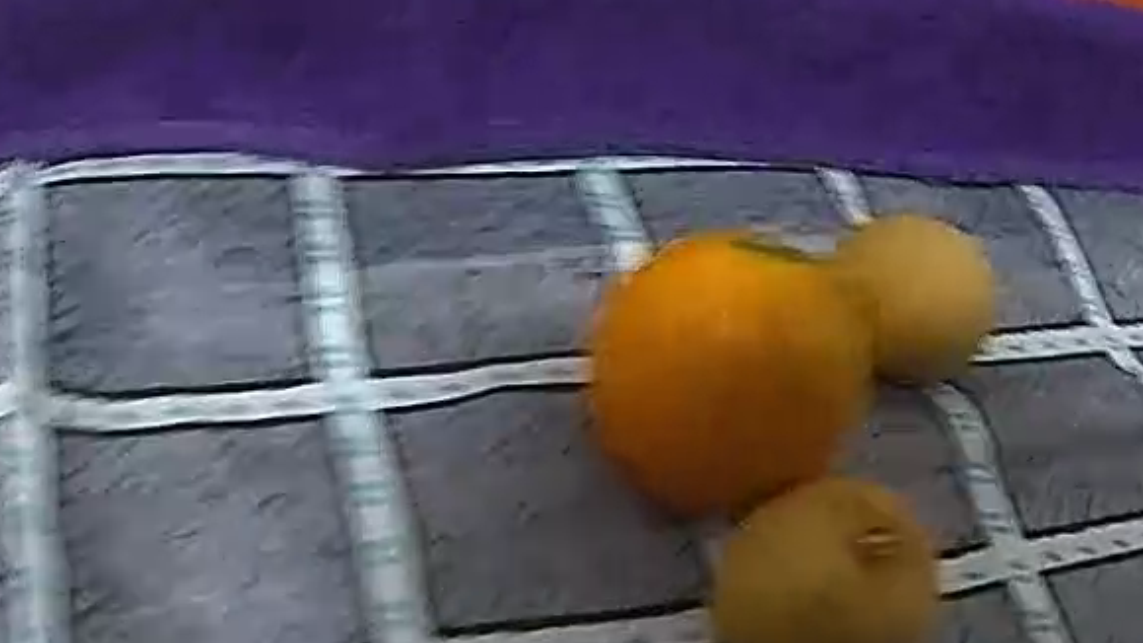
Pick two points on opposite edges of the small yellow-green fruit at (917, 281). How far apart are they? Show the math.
Real span ~ 2.5 cm
Edges: (890, 216), (956, 374)
Apparent span = sqrt((956 - 890)**2 + (374 - 216)**2) = 171 px
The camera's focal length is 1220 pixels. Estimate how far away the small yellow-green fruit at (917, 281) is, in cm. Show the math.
Depth = focal length * real span / apparent span = 1220 * 2.5 / 171 = 17.8 cm
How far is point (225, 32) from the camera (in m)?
0.147
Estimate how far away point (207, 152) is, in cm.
15.9
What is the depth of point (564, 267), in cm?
16.9
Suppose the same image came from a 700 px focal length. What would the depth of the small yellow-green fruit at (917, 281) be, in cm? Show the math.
Depth = focal length * real span / apparent span = 700 * 2.5 / 171 = 10.2 cm
